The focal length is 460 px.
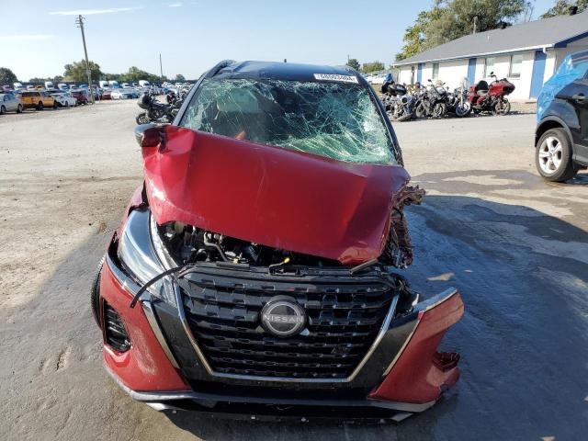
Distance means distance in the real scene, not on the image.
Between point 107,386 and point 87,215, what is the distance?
383 centimetres

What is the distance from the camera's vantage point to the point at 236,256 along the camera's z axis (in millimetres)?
2230

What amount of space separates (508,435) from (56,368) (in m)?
2.61

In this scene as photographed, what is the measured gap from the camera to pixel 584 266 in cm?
445

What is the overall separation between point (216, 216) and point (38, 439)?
142 centimetres

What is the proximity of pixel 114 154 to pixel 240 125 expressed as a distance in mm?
8644

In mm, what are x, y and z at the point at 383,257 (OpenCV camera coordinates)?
(479, 199, 2471)

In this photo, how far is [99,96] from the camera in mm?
56719

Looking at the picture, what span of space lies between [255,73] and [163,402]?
281 centimetres

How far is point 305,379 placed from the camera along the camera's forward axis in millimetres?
2023

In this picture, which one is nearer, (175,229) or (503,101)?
(175,229)

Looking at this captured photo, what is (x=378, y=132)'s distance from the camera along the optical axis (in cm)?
371

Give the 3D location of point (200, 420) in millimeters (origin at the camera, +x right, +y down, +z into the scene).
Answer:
(-484, 1037, 2398)

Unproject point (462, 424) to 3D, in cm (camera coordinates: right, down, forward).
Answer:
(89, 107, 243)

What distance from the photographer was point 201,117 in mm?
3588

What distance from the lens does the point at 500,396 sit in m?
2.65

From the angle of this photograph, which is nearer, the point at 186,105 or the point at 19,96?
the point at 186,105

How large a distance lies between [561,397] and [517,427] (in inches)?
17.4

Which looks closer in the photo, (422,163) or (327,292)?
(327,292)

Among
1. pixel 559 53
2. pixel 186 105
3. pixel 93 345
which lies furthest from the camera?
pixel 559 53

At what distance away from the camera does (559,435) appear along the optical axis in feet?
7.72

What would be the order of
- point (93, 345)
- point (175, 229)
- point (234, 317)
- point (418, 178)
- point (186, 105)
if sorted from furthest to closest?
1. point (418, 178)
2. point (186, 105)
3. point (93, 345)
4. point (175, 229)
5. point (234, 317)

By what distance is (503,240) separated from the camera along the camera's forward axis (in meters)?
5.16
